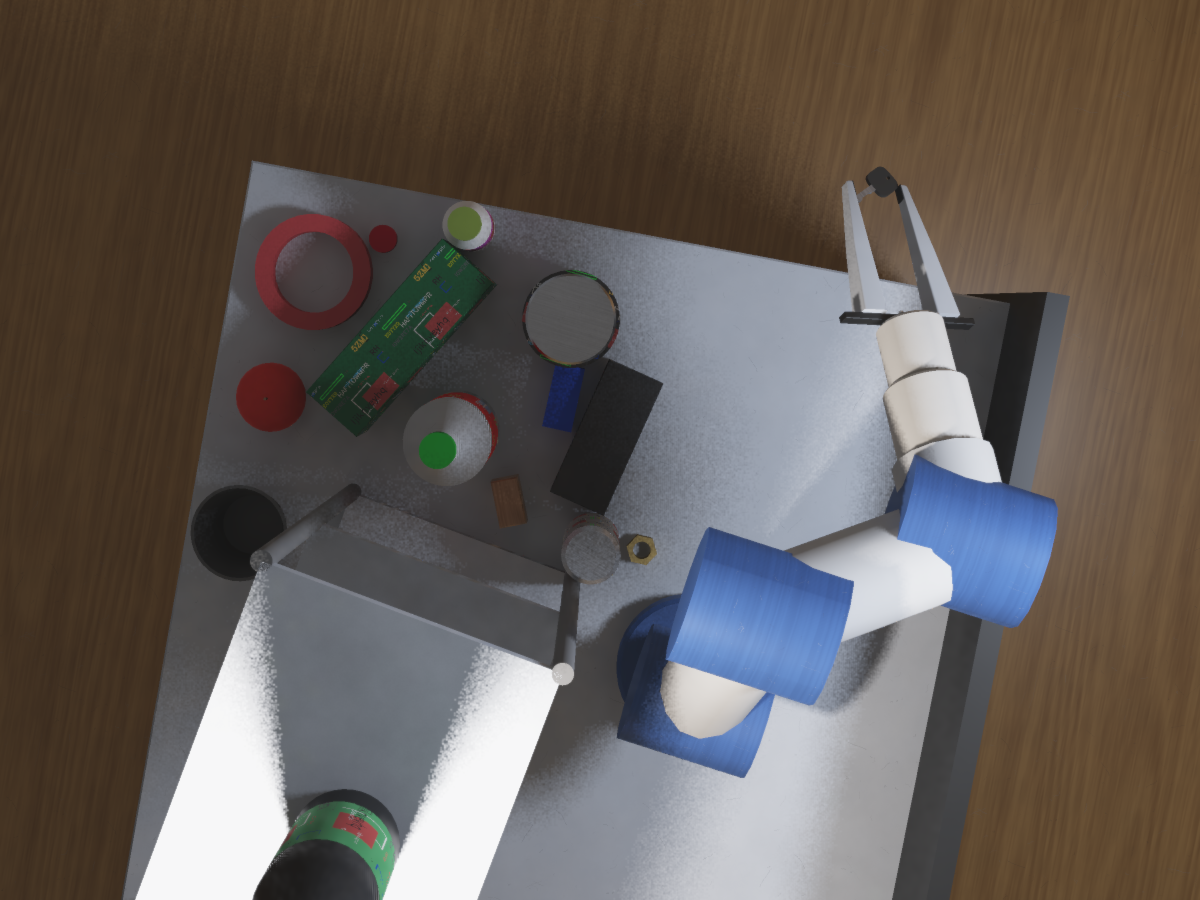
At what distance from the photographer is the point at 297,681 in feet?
5.213

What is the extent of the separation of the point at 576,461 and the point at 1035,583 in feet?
1.780

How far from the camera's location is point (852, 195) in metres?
1.881

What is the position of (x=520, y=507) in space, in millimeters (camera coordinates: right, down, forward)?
(-74, 54, 2138)

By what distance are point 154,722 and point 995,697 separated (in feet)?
3.961

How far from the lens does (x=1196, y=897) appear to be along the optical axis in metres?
2.967

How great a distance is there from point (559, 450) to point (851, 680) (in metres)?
0.355

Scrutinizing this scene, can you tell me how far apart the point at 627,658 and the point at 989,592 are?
502mm

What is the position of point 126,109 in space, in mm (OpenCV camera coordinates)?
(-600, -431, 2903)

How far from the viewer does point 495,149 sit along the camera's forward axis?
2.907 m

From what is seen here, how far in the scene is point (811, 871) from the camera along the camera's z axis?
219.7 cm

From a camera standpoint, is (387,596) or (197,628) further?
(197,628)

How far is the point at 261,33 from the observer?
2.897 meters

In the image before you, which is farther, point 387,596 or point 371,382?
point 371,382

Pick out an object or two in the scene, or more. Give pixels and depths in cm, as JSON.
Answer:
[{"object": "can", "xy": [590, 548], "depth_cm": 204.3}, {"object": "block", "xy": [563, 398], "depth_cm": 214.8}]

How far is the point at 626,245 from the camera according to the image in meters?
2.160

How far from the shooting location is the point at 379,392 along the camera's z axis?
6.804 feet

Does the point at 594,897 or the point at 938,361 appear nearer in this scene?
the point at 938,361
